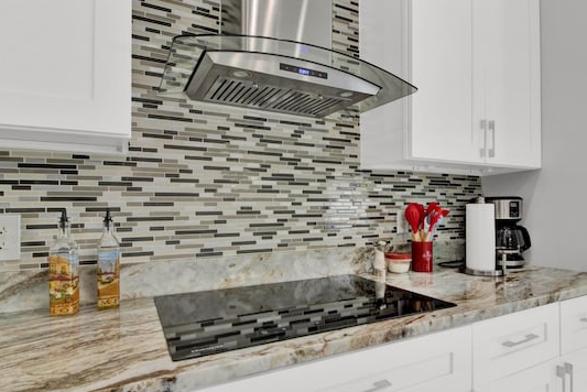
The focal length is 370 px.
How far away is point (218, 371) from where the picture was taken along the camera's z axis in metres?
0.74

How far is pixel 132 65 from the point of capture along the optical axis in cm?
129

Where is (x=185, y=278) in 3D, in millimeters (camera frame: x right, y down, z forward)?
(-379, 291, 1327)

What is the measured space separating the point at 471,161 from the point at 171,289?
1332mm

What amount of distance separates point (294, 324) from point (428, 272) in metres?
0.91

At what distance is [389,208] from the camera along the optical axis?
1783 mm

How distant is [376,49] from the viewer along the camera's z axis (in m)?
1.65

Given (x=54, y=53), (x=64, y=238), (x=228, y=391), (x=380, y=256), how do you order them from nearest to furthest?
1. (x=228, y=391)
2. (x=54, y=53)
3. (x=64, y=238)
4. (x=380, y=256)

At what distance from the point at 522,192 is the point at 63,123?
6.79ft

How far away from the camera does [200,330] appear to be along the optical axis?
3.13 ft

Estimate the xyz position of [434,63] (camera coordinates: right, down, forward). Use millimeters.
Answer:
(580, -543, 1511)

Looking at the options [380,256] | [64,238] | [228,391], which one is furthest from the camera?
[380,256]

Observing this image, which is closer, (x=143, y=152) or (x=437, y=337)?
(x=437, y=337)

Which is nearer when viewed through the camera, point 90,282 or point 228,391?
point 228,391

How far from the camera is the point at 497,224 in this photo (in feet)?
6.25

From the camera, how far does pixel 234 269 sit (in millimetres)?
1405

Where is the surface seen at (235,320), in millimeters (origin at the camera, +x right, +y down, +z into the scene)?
(-162, 350, 1037)

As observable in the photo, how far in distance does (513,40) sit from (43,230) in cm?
211

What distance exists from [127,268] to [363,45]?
4.43 ft

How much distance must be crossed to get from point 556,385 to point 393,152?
1.07m

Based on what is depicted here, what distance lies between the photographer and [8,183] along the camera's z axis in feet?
3.70

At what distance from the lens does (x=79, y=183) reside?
47.4 inches

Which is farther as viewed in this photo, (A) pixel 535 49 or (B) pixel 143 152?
(A) pixel 535 49
